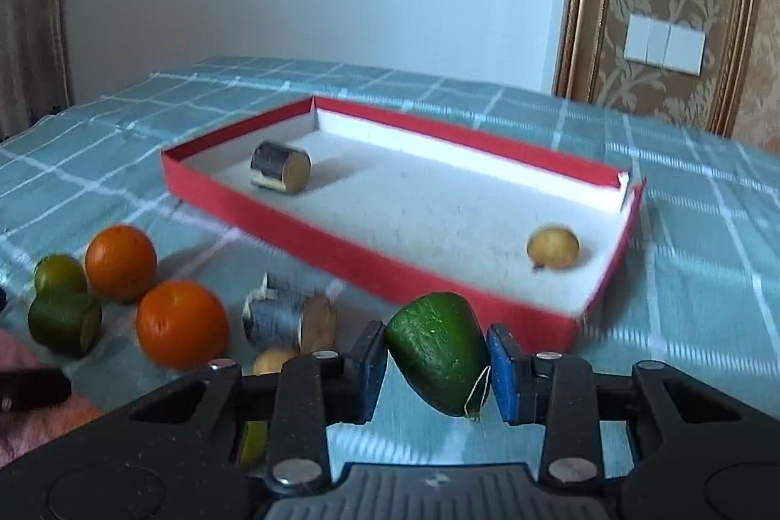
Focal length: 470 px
Not the length, the width: how wide is the small tan round fruit at (552, 247)? [inches] Just the number. 1.2
Can you tell how far the bark-covered cylinder at (290, 321) is from the camera? [inches] Just the number. 7.3
Check which of the dark cut cylinder at (280, 169) and the round green fruit at (59, 274) is farther from the camera. dark cut cylinder
